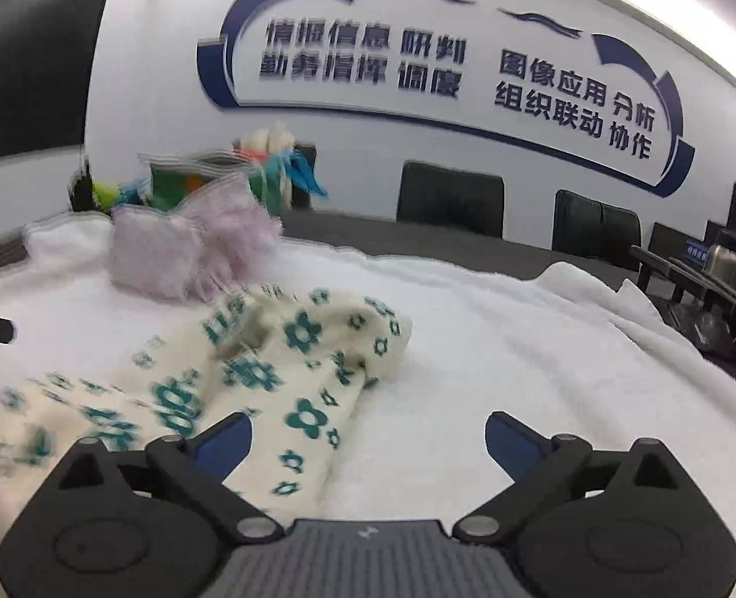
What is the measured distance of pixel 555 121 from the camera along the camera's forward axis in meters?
2.17

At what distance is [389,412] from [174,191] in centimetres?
64.5

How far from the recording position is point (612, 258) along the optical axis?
4.461ft

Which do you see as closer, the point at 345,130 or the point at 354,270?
the point at 354,270

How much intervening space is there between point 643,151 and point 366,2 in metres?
2.23

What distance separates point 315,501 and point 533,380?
234mm

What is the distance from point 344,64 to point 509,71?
1086 millimetres

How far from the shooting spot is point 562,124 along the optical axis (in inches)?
85.70

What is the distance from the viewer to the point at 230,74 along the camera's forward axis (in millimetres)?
2189

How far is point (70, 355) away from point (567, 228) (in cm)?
156.4

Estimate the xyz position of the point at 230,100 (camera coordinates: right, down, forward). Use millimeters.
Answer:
(-943, -1379, 2260)

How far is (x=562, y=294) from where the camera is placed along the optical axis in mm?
548

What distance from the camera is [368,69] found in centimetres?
216.5

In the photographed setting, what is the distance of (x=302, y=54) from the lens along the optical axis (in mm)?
2139

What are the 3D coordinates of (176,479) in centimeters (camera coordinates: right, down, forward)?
(-3.9, 3.6, 6.5)

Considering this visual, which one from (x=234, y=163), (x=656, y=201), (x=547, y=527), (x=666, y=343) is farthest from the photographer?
(x=656, y=201)

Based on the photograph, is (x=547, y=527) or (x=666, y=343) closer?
(x=547, y=527)

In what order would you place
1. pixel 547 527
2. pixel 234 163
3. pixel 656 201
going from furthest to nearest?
1. pixel 656 201
2. pixel 234 163
3. pixel 547 527

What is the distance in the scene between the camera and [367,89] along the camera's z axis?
2216mm

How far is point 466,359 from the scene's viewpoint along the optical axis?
1.145 ft

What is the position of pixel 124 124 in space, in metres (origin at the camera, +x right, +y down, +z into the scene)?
(-1.755, -1.299, 2.142)

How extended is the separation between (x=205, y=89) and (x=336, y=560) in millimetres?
2894
